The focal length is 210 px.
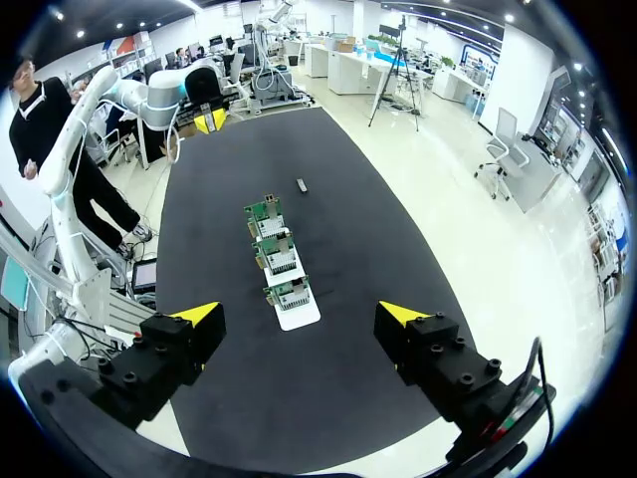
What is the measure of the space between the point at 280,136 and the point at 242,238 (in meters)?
0.439

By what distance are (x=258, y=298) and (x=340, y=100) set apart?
10.130ft

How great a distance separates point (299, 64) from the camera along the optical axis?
408.3 centimetres

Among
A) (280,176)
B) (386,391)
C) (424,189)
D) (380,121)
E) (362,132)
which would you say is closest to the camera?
(386,391)

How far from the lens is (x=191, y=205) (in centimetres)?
55.5

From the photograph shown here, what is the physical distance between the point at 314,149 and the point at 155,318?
2.234ft

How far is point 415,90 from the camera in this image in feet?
8.219

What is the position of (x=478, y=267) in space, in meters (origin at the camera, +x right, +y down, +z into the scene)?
(1.306, 0.269, 1.188)

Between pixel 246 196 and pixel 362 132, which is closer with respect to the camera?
pixel 246 196

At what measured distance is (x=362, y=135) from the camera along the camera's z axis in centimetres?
204.8

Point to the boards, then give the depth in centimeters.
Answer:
[278, 262], 38.1 centimeters

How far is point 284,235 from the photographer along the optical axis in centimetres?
31.4

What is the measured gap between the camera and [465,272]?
1178 mm

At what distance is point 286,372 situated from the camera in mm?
327

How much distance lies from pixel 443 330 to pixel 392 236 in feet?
1.439

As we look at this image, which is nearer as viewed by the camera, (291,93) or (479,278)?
(479,278)

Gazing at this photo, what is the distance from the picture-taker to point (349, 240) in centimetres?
47.9

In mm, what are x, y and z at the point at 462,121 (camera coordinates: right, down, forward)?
(2720, -1921, 2535)
